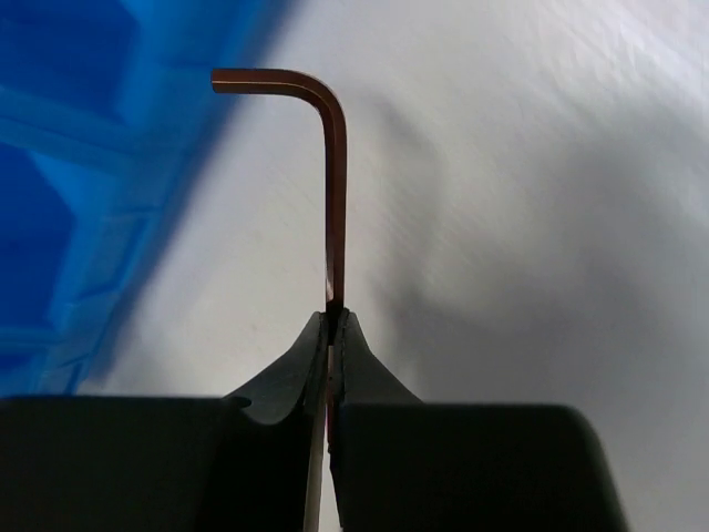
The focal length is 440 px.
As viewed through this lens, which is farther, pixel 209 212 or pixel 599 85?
pixel 209 212

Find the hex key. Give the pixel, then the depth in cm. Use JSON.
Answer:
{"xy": [332, 188], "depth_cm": 11.8}

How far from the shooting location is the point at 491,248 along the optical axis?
16.4 cm

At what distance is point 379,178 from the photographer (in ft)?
0.588

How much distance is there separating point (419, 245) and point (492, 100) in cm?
6.0

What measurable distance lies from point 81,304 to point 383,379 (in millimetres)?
236

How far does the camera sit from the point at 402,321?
19.3 centimetres

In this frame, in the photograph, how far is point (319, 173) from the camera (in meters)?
0.194

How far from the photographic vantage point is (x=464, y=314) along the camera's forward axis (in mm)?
177

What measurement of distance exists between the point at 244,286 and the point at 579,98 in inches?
7.09

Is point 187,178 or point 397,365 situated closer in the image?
point 397,365

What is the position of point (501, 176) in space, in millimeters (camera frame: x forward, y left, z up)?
(154, -52, 34)

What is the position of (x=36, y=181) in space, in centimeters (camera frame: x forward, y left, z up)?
(31.2, 23.2, 6.6)

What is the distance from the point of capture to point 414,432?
0.032 m

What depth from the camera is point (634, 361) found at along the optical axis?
14.9cm

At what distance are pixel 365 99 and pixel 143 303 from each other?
215 mm

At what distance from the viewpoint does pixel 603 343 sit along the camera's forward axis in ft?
0.499

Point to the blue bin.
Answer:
(68, 222)

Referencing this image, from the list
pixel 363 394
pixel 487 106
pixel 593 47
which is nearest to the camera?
pixel 363 394
